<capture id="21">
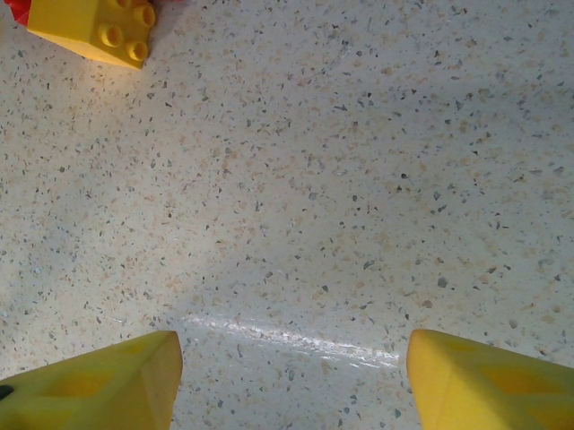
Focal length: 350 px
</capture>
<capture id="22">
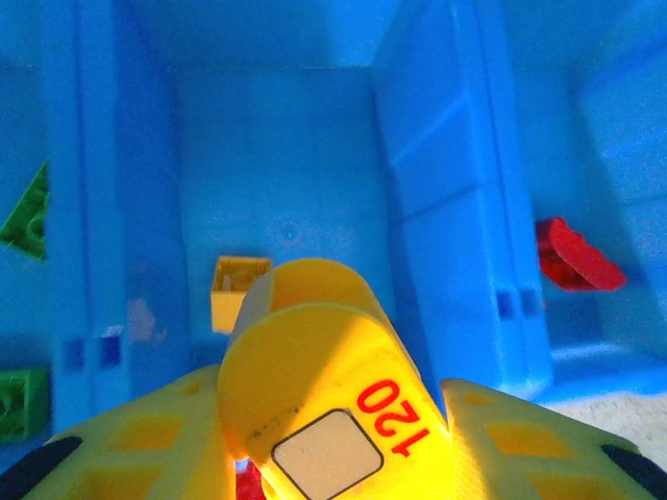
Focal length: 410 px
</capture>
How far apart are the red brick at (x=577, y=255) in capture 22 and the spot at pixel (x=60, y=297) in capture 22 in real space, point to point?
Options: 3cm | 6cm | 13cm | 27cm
27cm
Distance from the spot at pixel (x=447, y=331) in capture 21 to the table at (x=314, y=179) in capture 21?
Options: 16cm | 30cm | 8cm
8cm
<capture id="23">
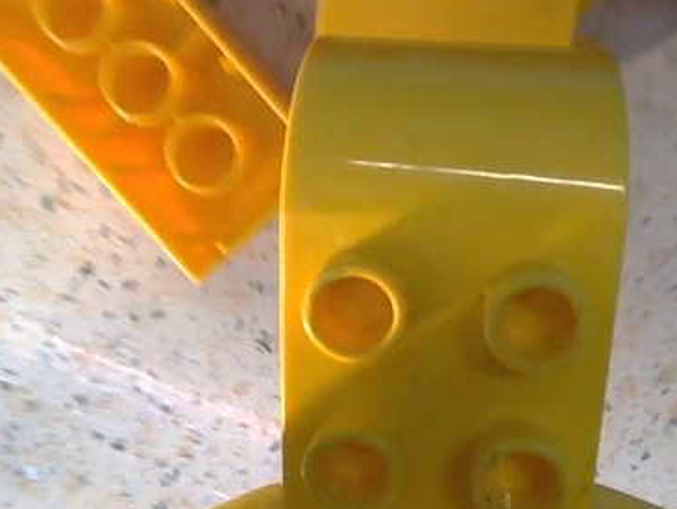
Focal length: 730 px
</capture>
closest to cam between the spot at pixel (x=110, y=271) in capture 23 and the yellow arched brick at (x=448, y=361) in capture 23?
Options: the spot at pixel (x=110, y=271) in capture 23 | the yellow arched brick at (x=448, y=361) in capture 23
the yellow arched brick at (x=448, y=361) in capture 23
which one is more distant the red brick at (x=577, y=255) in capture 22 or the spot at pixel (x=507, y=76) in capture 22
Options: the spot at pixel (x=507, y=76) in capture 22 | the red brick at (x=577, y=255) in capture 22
the red brick at (x=577, y=255) in capture 22
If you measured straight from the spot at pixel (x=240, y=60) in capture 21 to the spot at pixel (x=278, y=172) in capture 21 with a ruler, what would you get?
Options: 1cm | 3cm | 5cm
5cm
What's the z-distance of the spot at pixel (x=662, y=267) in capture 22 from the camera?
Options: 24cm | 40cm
24cm
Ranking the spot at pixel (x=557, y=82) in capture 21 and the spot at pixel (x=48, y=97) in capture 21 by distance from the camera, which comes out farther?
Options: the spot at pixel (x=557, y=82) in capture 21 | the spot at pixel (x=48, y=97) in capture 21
the spot at pixel (x=48, y=97) in capture 21
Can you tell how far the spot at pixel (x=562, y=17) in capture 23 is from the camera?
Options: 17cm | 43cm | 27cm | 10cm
10cm
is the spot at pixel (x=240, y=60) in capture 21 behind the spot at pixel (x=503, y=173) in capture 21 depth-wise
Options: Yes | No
Yes
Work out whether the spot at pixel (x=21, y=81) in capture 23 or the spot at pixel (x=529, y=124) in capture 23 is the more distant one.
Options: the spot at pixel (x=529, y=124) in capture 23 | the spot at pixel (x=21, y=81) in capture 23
the spot at pixel (x=21, y=81) in capture 23
